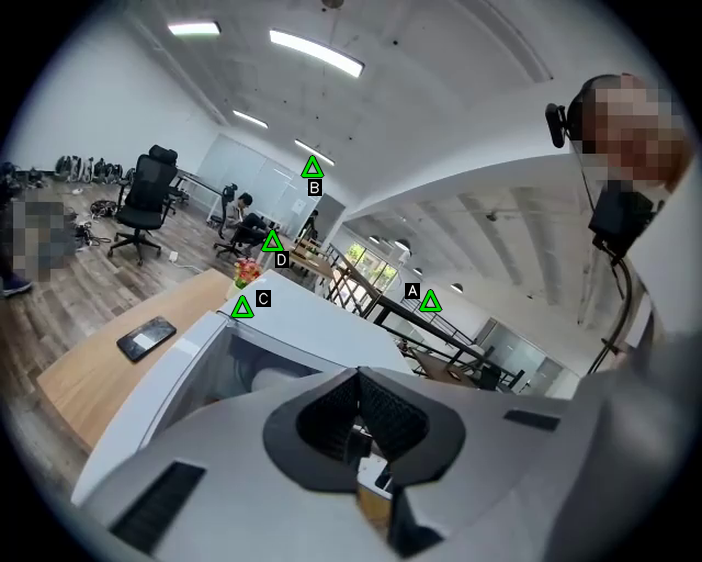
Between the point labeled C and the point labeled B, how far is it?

approximately 5.489 m

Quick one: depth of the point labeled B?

approximately 4.283 m

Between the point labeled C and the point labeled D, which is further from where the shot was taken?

the point labeled D

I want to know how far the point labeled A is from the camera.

approximately 6.085 m

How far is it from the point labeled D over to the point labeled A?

approximately 5.884 m

